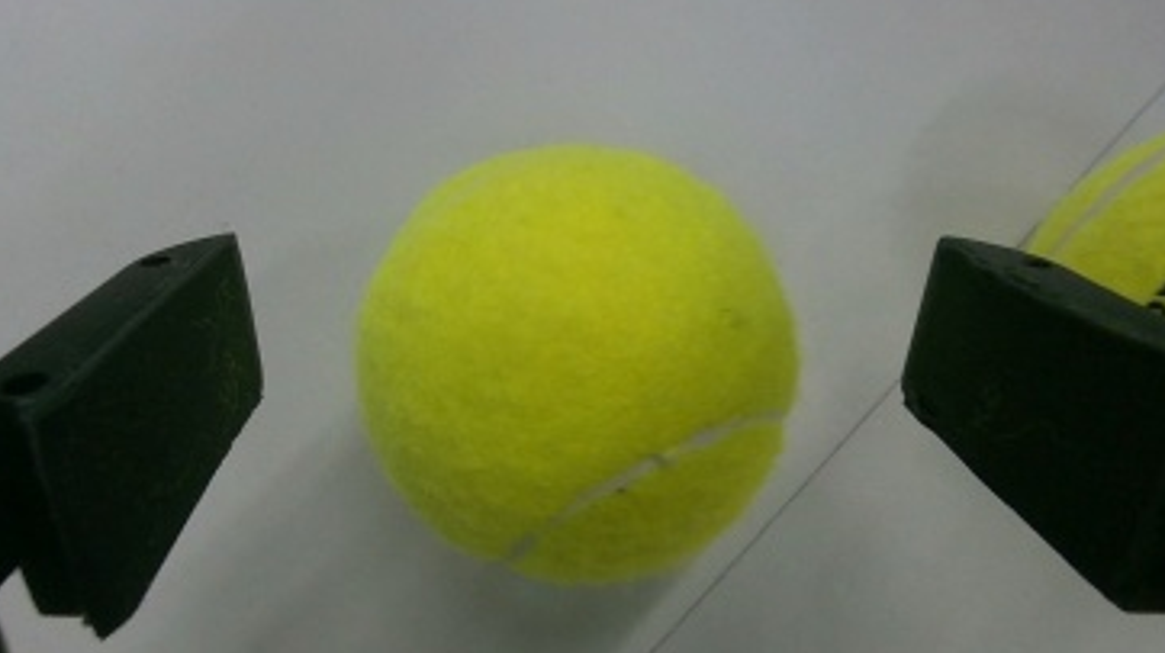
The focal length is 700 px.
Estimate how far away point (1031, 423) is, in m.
0.073
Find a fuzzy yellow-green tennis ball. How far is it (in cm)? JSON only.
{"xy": [580, 361], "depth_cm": 7.9}
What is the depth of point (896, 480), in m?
0.141
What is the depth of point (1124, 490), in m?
0.064
